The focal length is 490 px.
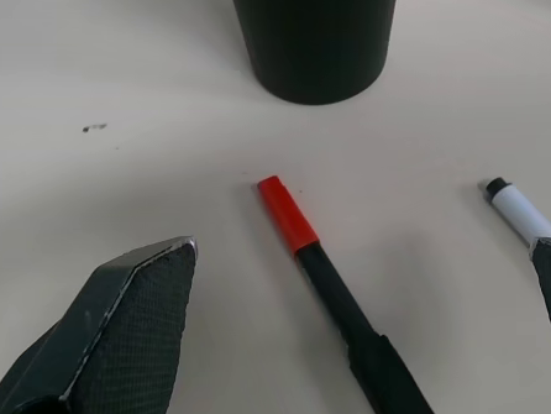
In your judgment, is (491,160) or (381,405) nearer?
(381,405)

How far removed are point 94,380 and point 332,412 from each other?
91 mm

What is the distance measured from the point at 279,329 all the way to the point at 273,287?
15 mm

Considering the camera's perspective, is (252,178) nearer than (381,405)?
No

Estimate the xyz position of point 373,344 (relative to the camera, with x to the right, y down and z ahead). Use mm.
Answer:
(29, 40, 140)

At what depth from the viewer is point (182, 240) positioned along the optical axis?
0.101 m

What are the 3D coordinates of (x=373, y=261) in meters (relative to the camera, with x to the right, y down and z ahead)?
(0.033, 0.018, 0.162)

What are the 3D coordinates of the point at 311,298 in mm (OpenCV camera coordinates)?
(12, 29, 157)

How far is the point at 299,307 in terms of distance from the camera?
15.5cm

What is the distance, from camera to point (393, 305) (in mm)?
152

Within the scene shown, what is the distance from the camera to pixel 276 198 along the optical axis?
0.568 feet

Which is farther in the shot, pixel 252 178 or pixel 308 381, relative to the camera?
pixel 252 178

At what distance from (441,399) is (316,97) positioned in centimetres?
12.3

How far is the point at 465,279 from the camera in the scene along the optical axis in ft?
0.505

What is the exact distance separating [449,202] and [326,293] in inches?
2.27

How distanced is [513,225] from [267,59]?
0.369 feet

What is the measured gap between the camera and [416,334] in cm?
14.6

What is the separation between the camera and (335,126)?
19.6 centimetres

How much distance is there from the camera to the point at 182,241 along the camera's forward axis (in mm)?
100

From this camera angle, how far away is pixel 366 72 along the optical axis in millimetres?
197

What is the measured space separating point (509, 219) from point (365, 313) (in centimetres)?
6.1
